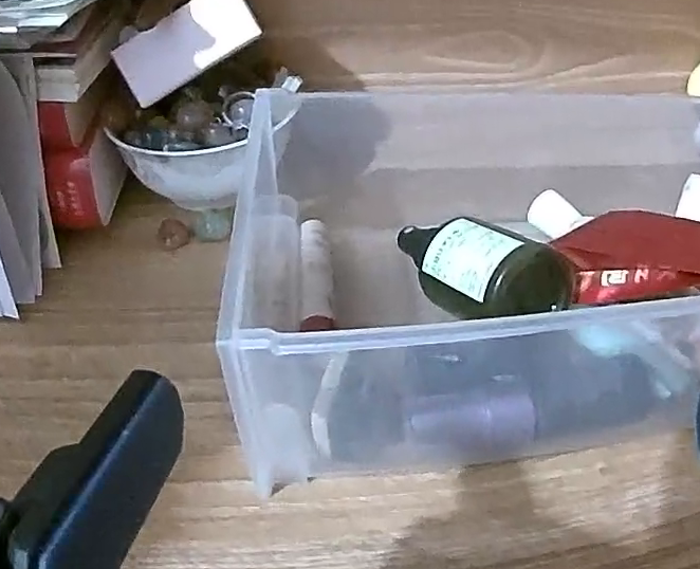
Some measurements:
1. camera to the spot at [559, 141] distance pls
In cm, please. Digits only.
31.3
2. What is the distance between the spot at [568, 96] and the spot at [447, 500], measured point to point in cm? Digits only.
20.0
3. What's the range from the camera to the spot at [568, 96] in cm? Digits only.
29.6
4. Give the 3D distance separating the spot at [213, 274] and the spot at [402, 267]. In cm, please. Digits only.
9.3
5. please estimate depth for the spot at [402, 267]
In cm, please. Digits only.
31.8
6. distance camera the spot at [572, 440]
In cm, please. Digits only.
22.3
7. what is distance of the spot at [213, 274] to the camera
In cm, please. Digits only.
31.5
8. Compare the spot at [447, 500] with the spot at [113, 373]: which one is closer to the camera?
spot at [447, 500]
